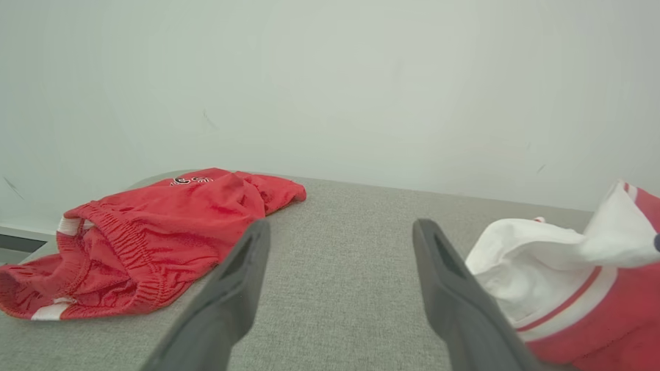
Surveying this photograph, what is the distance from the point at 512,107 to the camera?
564 millimetres

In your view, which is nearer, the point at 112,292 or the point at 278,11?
the point at 112,292

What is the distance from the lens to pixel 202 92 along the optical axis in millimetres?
616

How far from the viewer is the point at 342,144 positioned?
2.027 ft

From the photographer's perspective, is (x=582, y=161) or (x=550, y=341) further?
(x=582, y=161)

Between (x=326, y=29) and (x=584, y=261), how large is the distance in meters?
0.489

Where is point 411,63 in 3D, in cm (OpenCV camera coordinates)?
(12.6, -18.7, 56.2)

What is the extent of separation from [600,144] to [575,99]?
90mm

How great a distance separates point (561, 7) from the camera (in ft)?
1.671

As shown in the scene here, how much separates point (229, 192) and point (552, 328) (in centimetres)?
26.6

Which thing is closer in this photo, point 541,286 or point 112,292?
point 541,286

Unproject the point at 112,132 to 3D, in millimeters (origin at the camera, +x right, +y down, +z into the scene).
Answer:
(-400, -97, 664)

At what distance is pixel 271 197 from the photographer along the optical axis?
37.3 centimetres

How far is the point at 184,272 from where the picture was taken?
26.2 cm

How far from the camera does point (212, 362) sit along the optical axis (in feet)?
0.225

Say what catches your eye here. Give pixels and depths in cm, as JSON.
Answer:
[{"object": "garment", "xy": [631, 322], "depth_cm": 18.3}]

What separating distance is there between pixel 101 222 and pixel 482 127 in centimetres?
54.0

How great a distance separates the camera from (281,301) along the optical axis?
25.4 centimetres
